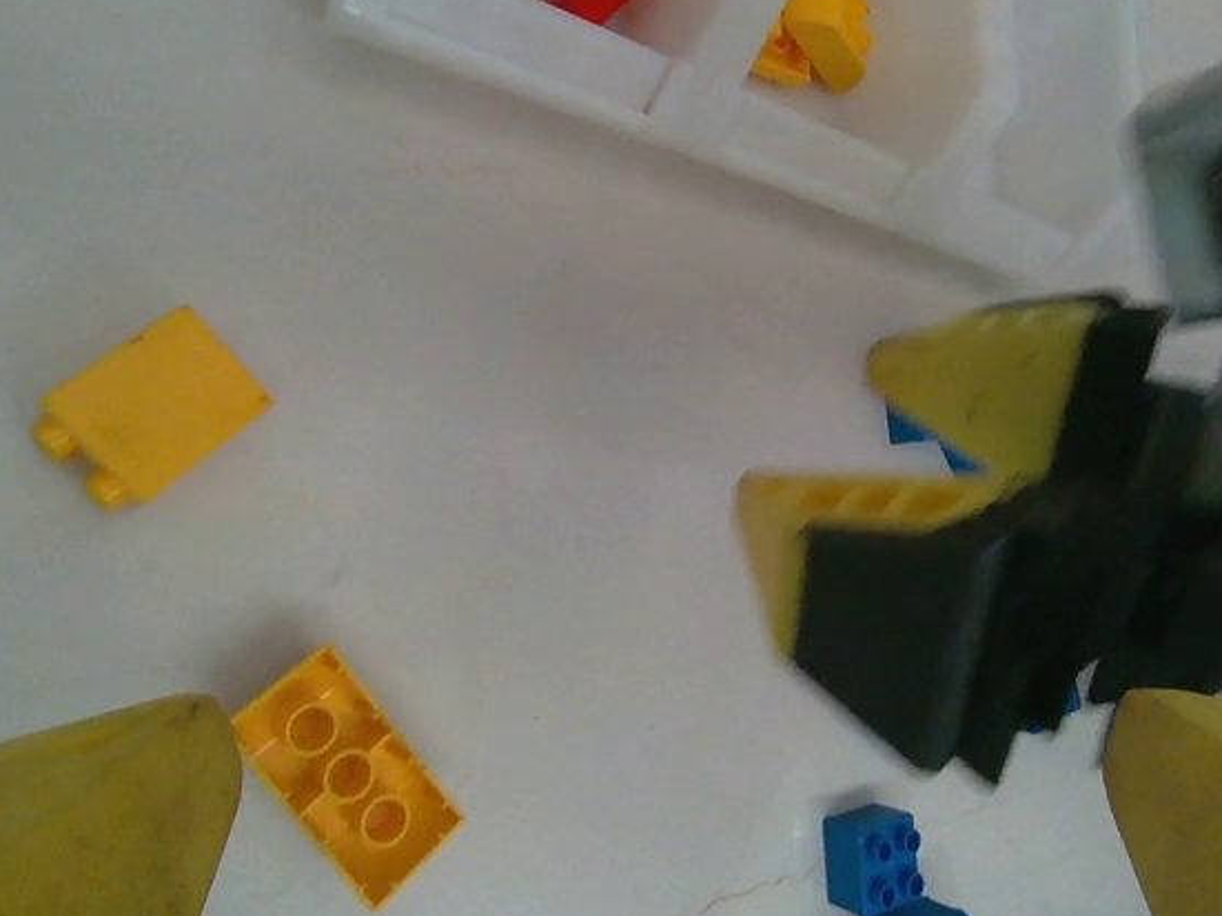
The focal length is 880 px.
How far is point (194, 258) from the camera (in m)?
0.239
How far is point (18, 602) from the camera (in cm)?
20.7
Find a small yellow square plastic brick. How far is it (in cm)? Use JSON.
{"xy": [316, 735], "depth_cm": 22.0}
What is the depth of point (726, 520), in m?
0.333
